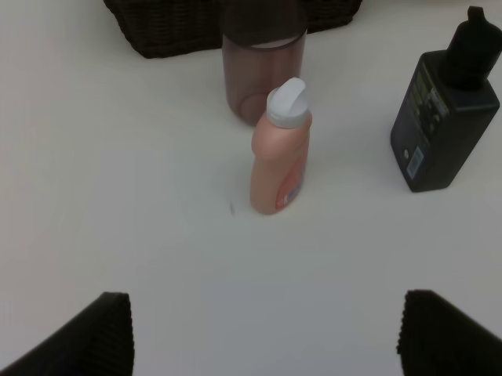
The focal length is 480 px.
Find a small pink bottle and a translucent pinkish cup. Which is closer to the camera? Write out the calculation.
Small pink bottle: pixel (279, 145), depth ≈ 31.8 cm
Translucent pinkish cup: pixel (263, 30), depth ≈ 36.6 cm
Depths: 31.8 < 36.6
Answer: small pink bottle
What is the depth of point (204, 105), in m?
0.46
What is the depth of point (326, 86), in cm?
48.4
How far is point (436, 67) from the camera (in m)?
0.34
